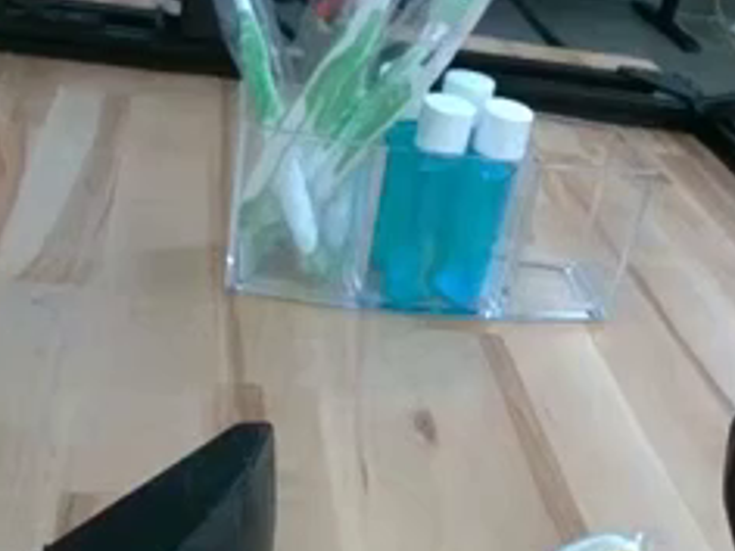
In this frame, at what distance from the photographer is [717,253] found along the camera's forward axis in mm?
572

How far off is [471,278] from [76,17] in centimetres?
36.8

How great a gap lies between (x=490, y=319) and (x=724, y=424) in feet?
0.372

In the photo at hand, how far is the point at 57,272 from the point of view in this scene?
442 millimetres

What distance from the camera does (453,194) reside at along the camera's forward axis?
1.417 feet

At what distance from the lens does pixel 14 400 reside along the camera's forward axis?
1.189ft

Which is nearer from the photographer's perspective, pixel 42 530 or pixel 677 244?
pixel 42 530

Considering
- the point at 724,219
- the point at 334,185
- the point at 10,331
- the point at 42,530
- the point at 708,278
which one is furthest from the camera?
the point at 724,219

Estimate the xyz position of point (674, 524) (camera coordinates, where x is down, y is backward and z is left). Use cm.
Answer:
(9.0, -35.7, -11.1)

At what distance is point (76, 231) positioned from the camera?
476 millimetres

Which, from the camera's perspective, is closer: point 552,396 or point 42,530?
point 42,530

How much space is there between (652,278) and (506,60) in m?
0.297

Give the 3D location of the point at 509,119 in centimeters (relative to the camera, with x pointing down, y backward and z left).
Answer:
(-6.5, -42.2, -6.0)

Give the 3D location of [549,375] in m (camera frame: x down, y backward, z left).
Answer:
(0.043, -0.431, -0.078)

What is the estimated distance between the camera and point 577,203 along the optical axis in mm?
598

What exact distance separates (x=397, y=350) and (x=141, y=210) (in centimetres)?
15.7

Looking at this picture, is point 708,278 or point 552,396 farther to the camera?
point 708,278

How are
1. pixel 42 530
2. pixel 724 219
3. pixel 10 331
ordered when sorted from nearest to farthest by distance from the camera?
pixel 42 530 < pixel 10 331 < pixel 724 219

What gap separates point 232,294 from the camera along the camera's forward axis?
1.469 ft

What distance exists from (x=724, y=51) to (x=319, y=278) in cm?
445.4

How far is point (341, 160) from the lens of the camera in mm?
432

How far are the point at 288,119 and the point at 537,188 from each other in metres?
0.203

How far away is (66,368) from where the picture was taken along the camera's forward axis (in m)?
0.384
